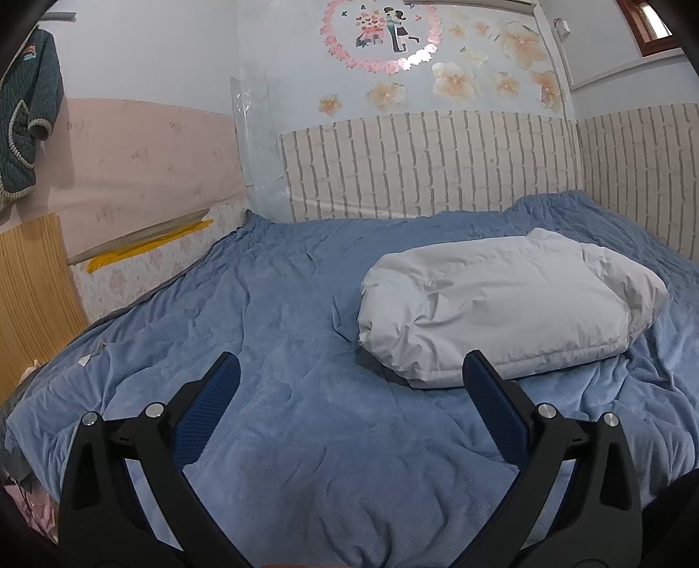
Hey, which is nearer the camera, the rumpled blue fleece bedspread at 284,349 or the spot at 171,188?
It looks like the rumpled blue fleece bedspread at 284,349 is nearer.
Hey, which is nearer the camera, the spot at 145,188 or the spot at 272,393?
It looks like the spot at 272,393 is nearer.
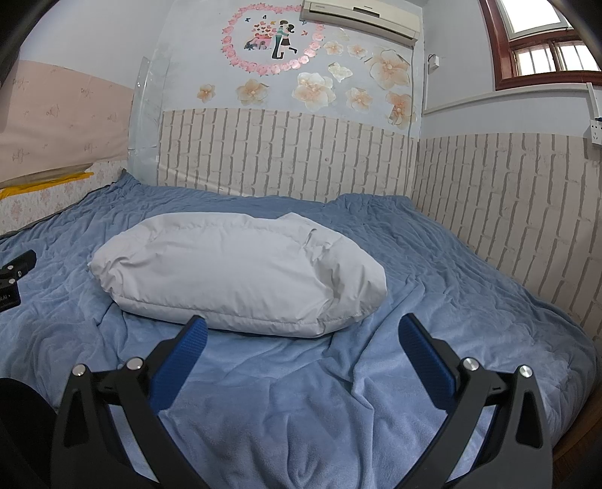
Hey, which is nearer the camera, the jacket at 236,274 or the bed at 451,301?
It looks like the jacket is nearer.
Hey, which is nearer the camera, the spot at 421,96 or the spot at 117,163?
It looks like the spot at 117,163 is nearer.
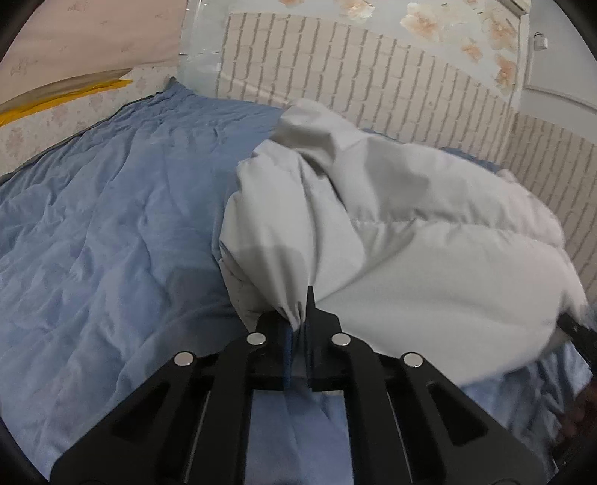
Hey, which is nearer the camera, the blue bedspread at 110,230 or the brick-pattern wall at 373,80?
It looks like the blue bedspread is nearer.
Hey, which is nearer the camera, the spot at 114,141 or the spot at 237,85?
It looks like the spot at 114,141 is nearer.
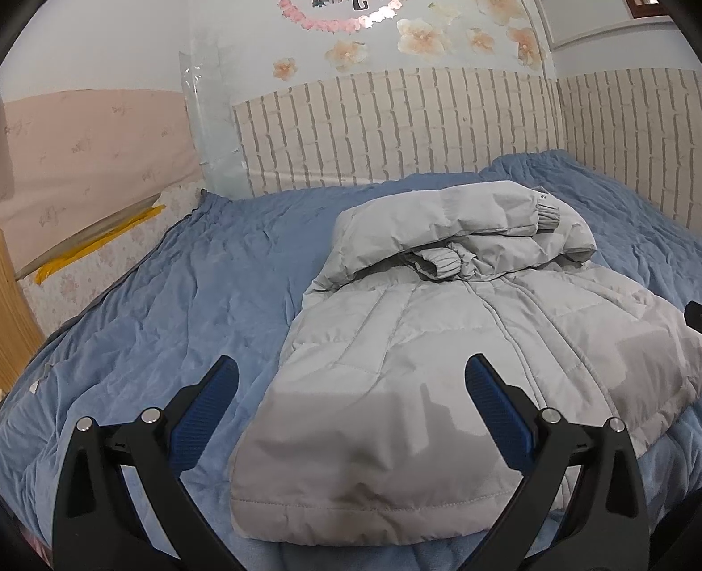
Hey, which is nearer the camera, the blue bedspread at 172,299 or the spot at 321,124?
It looks like the blue bedspread at 172,299 is nearer.
